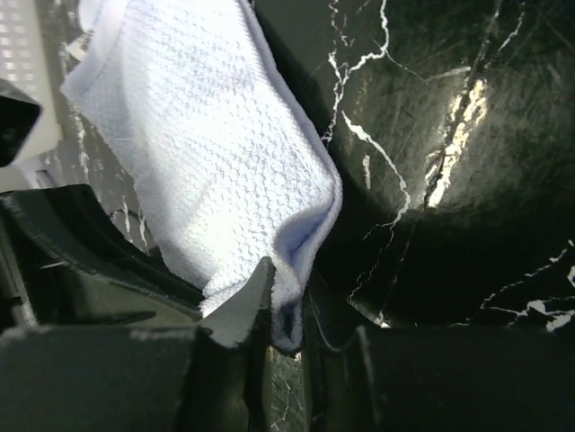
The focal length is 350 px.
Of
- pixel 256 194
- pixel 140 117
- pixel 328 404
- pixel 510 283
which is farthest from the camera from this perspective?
pixel 140 117

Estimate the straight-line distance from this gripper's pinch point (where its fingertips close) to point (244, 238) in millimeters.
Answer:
21

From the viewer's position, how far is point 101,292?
7.14 inches

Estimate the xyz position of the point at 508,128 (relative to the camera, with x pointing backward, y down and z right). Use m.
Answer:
(-0.086, -0.022, 0.053)

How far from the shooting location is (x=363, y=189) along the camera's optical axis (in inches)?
4.77

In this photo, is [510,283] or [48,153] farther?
[48,153]

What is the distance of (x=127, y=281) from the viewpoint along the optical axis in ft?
0.589

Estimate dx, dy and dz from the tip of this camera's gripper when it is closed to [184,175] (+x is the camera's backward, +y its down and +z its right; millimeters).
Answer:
(-29, -42, -52)

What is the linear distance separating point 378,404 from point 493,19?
0.298 ft

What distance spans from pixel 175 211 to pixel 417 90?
0.456ft

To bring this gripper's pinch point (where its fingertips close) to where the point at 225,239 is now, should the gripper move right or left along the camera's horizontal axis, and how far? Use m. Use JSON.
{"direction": "left", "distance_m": 0.028}

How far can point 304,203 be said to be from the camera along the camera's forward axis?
0.129 m

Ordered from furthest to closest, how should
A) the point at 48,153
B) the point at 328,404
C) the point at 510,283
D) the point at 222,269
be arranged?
the point at 48,153
the point at 222,269
the point at 510,283
the point at 328,404

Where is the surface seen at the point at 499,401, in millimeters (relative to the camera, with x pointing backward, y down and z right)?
(-30, 16, 18)

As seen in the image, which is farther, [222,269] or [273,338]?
[222,269]

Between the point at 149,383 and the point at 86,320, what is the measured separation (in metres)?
0.185

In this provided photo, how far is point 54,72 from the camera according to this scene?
359 millimetres

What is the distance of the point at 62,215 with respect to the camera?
18.4 centimetres

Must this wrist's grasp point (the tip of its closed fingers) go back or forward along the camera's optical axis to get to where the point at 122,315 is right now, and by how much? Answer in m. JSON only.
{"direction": "forward", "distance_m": 0.035}

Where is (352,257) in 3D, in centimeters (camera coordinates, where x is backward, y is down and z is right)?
(-13.2, 1.4, 2.3)

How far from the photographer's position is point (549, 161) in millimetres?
81

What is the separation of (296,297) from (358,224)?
0.112 ft

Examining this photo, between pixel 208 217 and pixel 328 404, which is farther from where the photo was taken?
pixel 208 217

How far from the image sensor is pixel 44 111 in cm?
37.5

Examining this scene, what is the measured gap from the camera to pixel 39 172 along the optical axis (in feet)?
1.914

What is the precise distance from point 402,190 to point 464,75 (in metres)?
0.036

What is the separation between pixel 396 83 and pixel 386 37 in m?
0.013
